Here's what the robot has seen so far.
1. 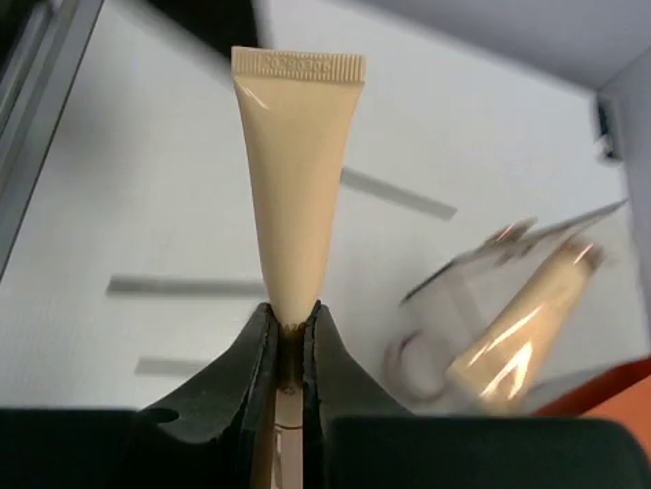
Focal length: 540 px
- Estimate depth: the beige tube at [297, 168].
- Approximately 11.9 cm.
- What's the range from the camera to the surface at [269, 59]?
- The camera is 11.0 cm from the surface at [269, 59].
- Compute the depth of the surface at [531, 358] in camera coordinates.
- Looks like 35.4 cm.
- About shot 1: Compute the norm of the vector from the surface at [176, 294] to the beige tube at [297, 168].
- About 38.0 cm.
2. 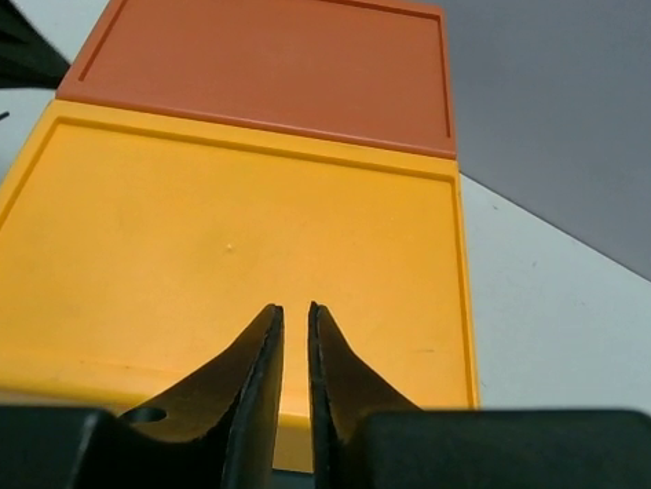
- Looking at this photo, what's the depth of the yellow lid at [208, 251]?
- Close to 25.0 cm.
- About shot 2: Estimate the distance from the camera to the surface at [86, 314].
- That's 22.2 cm.
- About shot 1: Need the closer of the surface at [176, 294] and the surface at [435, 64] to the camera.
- The surface at [176, 294] is closest.
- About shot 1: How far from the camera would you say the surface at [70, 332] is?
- About 43.0 cm from the camera.
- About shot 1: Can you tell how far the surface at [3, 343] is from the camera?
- 41.0 cm, roughly.
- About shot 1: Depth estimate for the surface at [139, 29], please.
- About 56.9 cm.
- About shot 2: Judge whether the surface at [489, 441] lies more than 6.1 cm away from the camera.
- no
